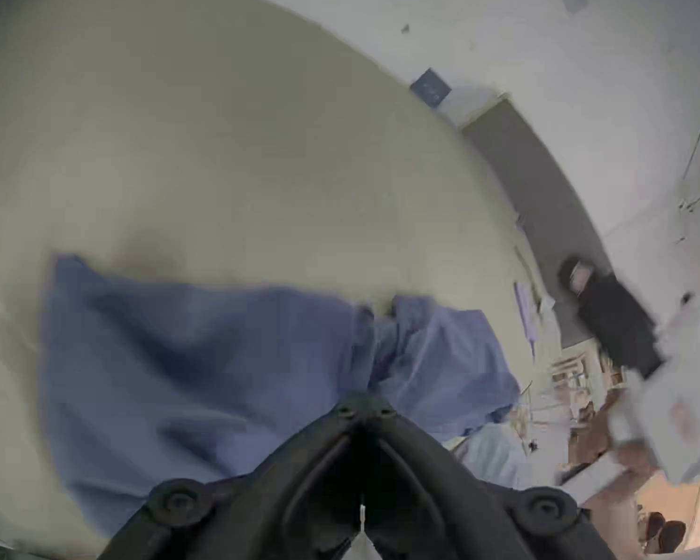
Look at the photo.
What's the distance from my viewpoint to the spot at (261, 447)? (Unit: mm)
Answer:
145 millimeters.
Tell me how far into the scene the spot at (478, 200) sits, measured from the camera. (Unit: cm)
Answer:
68.5 centimeters.
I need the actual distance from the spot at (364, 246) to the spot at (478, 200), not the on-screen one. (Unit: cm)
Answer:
56.4 centimeters.
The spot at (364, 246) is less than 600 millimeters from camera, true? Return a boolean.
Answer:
True
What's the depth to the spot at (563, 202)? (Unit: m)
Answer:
0.759 meters.
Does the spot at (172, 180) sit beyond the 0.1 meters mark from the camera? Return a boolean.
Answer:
True
